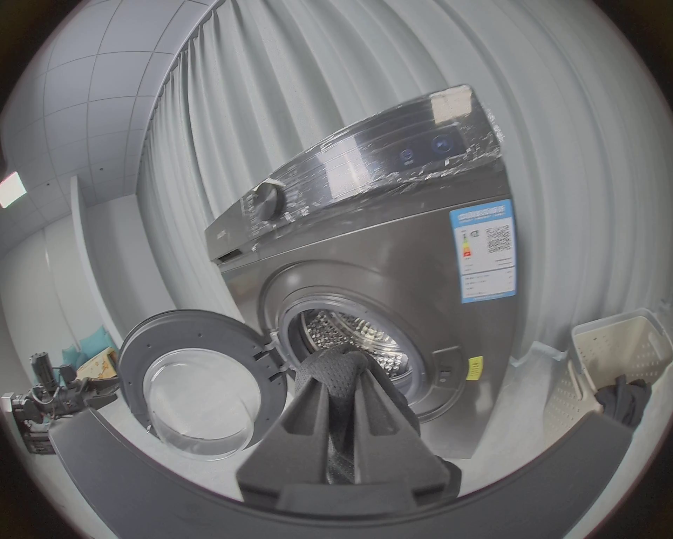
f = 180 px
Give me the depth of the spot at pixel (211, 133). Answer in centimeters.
78cm
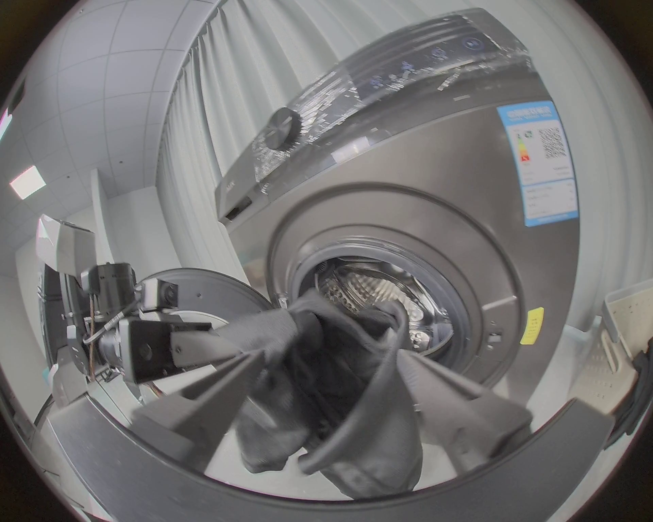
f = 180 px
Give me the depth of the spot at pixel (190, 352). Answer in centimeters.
11cm
